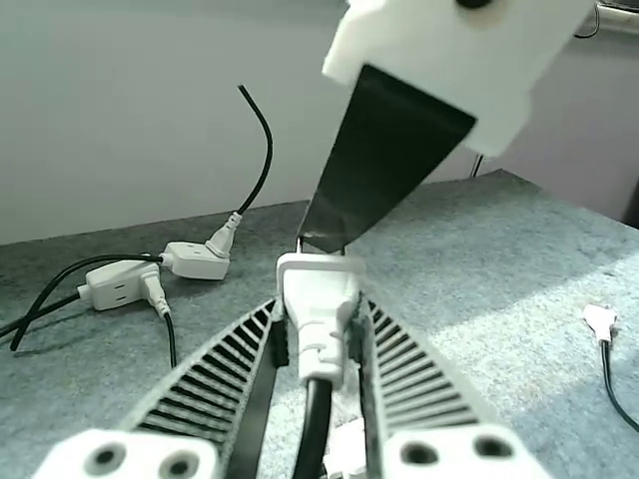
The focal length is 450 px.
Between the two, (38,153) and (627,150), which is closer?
(38,153)

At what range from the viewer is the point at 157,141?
442 mm

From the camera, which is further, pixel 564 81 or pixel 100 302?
pixel 564 81

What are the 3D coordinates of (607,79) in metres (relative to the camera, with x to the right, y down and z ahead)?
(0.501, -0.279, 0.784)

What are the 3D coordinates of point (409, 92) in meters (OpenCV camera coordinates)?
(0.017, -0.027, 0.083)

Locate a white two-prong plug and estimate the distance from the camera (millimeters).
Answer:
(318, 319), 116 millimeters

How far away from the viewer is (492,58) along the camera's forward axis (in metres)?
0.078

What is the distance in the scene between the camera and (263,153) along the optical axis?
50.8 centimetres

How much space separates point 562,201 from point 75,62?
0.635 m

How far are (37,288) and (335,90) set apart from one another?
0.362 metres

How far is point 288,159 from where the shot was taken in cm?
52.9

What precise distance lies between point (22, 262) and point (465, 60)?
0.424 meters

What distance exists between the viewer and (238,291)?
1.258ft

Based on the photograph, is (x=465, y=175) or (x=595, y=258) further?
(x=465, y=175)

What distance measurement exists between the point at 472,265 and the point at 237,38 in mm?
326

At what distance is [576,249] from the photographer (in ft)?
1.691

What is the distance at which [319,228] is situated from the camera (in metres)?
0.127

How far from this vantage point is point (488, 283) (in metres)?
0.431
